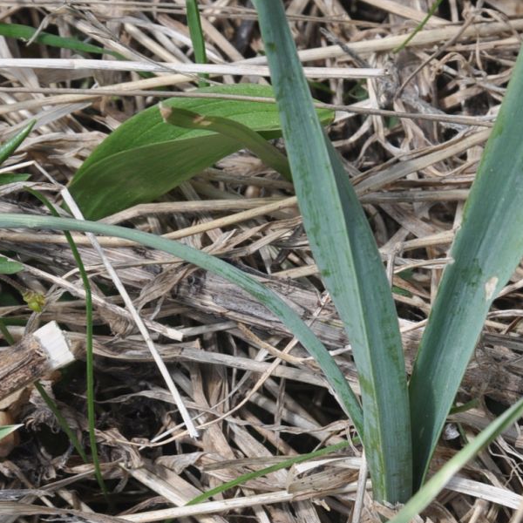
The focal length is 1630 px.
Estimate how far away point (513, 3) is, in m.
0.366
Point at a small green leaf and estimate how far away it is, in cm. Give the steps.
Location: (171, 148)
Opposite edges: (73, 194), (322, 106)
Apparent span = sqrt((322 - 73)**2 + (194 - 106)**2) = 264 px
Physical span ~ 5.0 cm
Depth = focal length * physical span / apparent span = 1630 * 5.0 / 264 = 30.9 cm
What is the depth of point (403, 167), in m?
0.331
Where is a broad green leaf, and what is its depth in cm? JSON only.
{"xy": [294, 97], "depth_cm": 24.9}
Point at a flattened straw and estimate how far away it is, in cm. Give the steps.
Location: (137, 319)
Opposite edges: (64, 186), (197, 440)
Apparent span = sqrt((197 - 64)**2 + (440 - 186)**2) = 287 px
Physical span ~ 5.3 cm
Depth = focal length * physical span / apparent span = 1630 * 5.3 / 287 = 30.1 cm
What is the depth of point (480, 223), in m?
0.257
